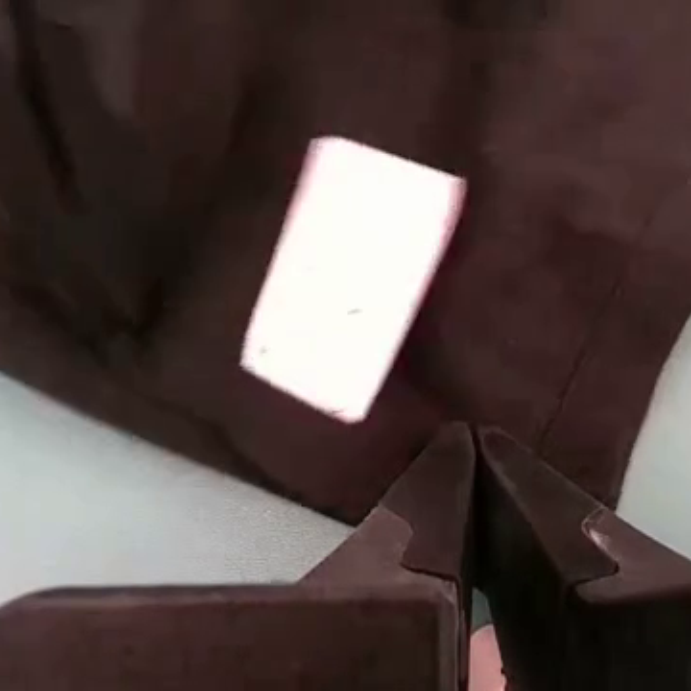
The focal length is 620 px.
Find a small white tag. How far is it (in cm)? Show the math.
Location: (377, 202)
Edges: (309, 401), (392, 155)
Size in pixels = sqrt((392 - 309)^2 + (401 - 155)^2) = 260 px
Real size: about 5.7 cm
Depth = focal length * real size / size in pixels = 620 * 5.7 / 260 = 13.6 cm
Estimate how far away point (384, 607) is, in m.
0.035
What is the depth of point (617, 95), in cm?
14.1
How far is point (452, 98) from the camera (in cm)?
14.4
